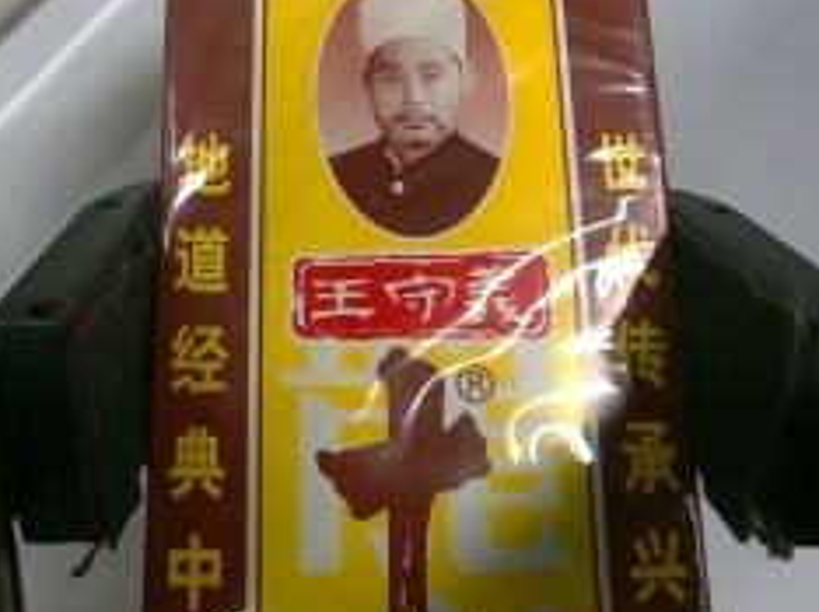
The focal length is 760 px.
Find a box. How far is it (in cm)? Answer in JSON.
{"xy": [421, 466], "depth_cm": 7.3}
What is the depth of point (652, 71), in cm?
8.3
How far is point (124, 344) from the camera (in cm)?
7.1
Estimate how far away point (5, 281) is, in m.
0.121
